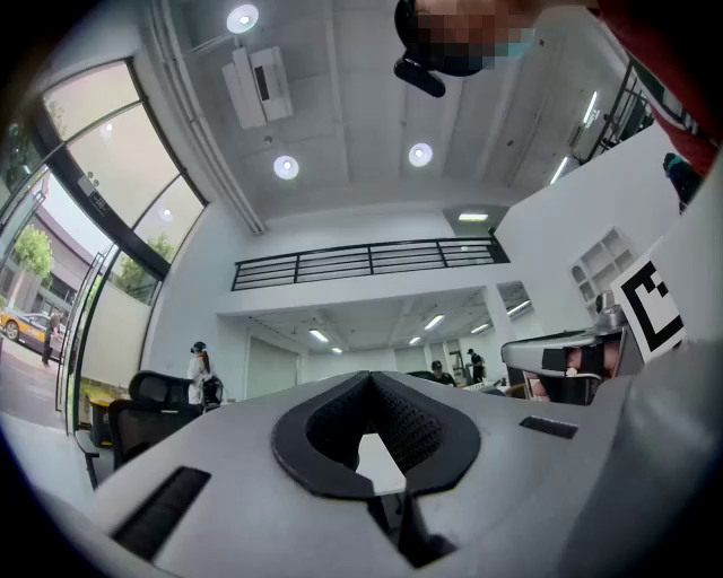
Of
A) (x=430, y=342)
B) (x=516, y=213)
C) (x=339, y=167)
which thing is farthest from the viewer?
(x=430, y=342)

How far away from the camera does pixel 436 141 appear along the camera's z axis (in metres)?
3.386

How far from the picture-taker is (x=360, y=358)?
6838mm

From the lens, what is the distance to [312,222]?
3885 millimetres

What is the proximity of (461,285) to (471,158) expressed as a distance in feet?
13.715

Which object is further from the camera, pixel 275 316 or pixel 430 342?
pixel 430 342

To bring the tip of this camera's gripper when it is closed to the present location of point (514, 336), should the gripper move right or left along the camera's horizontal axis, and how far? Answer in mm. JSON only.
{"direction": "right", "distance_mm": 2475}

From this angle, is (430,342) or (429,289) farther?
(430,342)

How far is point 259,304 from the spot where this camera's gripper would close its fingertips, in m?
3.153

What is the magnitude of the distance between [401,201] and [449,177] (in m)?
2.143

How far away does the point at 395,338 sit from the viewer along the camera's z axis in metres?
5.937

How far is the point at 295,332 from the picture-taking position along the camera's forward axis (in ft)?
11.830

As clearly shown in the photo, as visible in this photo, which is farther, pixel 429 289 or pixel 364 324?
pixel 364 324

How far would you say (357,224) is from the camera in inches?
148.68

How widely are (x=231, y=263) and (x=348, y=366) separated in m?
5.666

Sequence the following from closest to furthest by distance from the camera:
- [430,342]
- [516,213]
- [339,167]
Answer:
1. [516,213]
2. [339,167]
3. [430,342]

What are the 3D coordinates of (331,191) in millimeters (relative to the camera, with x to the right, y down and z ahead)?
(-879, -2553, 4101)

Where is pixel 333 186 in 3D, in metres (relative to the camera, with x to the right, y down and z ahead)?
(-0.840, -2.738, 4.174)

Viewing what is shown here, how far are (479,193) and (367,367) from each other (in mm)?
7344

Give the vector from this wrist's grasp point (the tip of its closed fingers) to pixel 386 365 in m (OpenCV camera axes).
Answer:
(0.913, 3.194, 6.608)

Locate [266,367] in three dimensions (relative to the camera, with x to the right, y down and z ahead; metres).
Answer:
(-2.660, 2.154, 3.965)

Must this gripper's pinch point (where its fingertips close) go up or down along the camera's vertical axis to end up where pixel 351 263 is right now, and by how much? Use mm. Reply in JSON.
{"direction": "up", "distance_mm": 515}

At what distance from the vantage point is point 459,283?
8.828 ft

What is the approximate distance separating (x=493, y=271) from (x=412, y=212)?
229.4cm

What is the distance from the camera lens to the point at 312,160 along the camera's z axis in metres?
3.496

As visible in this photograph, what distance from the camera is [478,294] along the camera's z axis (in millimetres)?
3541

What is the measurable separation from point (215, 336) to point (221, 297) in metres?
0.765
